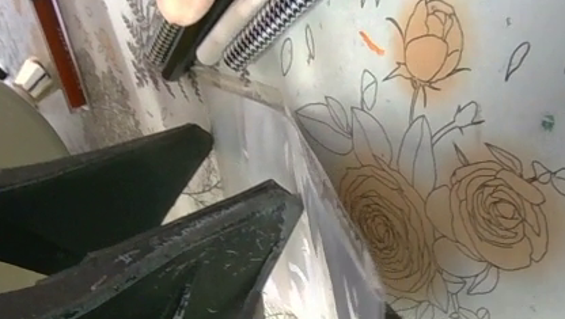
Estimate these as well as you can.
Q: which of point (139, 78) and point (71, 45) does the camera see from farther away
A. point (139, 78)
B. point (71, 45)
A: B.
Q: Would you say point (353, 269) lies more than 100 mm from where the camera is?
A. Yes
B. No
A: A.
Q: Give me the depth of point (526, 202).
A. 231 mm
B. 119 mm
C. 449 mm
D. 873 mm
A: B.
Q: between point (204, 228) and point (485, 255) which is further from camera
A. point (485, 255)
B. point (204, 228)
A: B.
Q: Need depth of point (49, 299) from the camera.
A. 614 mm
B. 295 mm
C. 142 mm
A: C.
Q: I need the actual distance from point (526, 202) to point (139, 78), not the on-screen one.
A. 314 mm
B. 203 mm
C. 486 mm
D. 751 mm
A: B.
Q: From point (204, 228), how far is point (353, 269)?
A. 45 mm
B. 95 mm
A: A.
